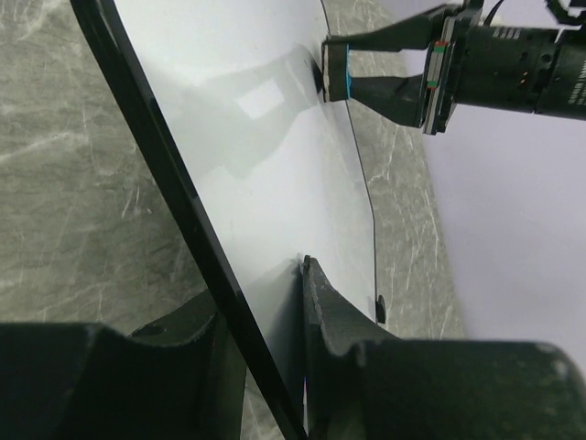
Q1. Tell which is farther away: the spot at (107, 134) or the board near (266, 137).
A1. The spot at (107, 134).

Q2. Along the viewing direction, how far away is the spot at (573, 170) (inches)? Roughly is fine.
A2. Approximately 24 in.

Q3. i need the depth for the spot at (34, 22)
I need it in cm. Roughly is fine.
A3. Approximately 26 cm.

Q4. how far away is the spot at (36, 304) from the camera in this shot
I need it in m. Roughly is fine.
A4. Approximately 0.22 m.

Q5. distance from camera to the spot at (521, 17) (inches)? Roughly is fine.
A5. Approximately 26 in.

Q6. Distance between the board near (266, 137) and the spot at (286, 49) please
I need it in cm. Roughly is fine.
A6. Approximately 9 cm.

